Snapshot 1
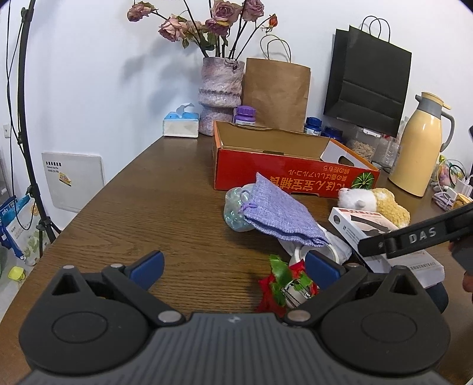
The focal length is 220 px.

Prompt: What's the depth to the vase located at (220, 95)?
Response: approximately 22.8 inches

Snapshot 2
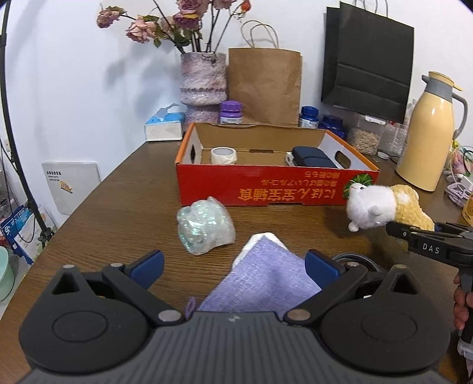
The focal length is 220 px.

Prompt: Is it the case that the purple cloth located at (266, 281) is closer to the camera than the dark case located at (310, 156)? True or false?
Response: true

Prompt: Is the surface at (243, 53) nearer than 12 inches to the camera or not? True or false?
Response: false

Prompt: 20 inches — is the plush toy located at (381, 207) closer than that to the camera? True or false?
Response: true

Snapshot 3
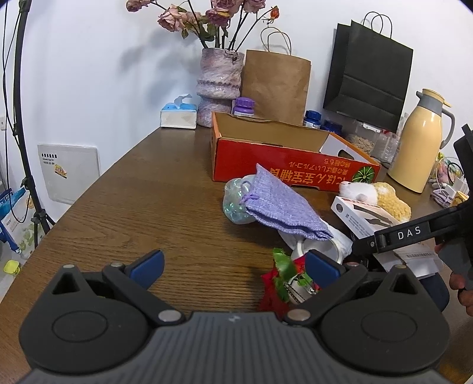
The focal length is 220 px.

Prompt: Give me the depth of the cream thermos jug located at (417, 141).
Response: approximately 18.0 inches

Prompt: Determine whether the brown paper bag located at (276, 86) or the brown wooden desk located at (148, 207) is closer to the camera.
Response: the brown wooden desk

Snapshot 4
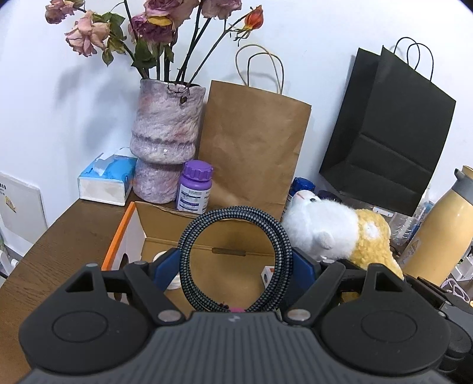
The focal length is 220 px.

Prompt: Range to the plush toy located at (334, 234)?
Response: approximately 6.0 inches

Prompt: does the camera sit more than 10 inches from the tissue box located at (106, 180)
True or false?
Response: true

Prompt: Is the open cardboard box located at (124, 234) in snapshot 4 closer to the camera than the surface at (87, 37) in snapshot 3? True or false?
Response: true

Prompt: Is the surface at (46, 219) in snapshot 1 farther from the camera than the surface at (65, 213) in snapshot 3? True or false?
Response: true

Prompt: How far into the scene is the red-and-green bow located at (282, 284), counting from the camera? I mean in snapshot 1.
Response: approximately 6.5 inches

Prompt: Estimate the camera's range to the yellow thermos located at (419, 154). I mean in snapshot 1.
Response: approximately 18.2 inches

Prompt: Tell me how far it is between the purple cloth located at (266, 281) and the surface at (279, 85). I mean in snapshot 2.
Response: approximately 20.8 inches

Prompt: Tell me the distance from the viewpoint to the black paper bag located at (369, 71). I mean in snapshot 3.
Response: approximately 20.2 inches

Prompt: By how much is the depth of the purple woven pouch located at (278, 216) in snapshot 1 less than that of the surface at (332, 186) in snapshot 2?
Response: 3.9 inches

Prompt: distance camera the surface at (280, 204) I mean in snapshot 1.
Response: approximately 10.7 inches

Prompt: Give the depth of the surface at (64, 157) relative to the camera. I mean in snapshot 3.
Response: approximately 31.5 inches

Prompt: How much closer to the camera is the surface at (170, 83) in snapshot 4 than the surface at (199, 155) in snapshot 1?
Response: 7.3 inches

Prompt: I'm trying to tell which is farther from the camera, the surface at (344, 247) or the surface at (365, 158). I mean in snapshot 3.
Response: the surface at (365, 158)

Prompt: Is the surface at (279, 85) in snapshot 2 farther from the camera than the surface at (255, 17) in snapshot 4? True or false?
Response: true

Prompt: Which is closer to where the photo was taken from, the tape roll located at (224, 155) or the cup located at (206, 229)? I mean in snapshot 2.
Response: the cup

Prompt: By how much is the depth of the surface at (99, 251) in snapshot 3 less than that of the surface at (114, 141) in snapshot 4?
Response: 11.7 inches

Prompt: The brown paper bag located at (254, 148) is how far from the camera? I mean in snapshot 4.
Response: approximately 16.5 inches

